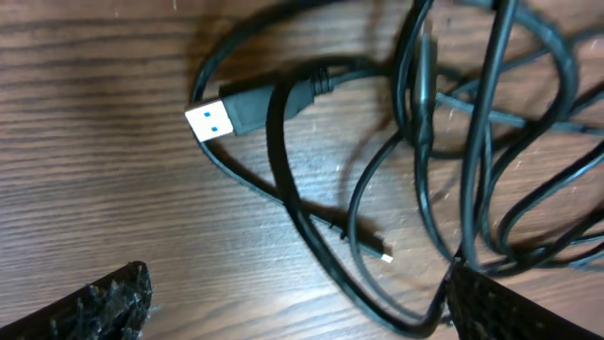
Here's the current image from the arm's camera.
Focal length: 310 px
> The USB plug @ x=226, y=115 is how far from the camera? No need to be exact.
98 mm
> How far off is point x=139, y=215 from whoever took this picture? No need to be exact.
141 mm
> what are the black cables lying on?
They're lying on a brown wood-grain surface.
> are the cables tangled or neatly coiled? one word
Tangled
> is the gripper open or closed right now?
It's open, with the two fingers wide apart at the bottom corners.
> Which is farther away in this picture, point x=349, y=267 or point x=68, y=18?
point x=349, y=267
